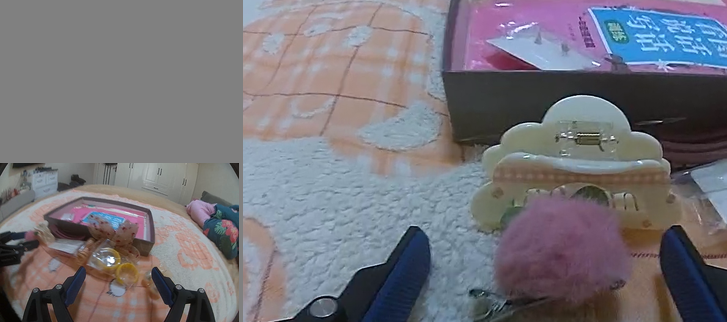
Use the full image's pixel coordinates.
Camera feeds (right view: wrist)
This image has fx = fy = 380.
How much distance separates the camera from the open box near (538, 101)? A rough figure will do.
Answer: 0.16 meters.
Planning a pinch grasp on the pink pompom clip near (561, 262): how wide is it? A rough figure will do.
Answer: 0.04 meters.
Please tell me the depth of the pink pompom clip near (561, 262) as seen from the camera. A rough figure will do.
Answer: 0.09 meters.
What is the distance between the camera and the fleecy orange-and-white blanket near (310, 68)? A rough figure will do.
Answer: 0.21 meters.
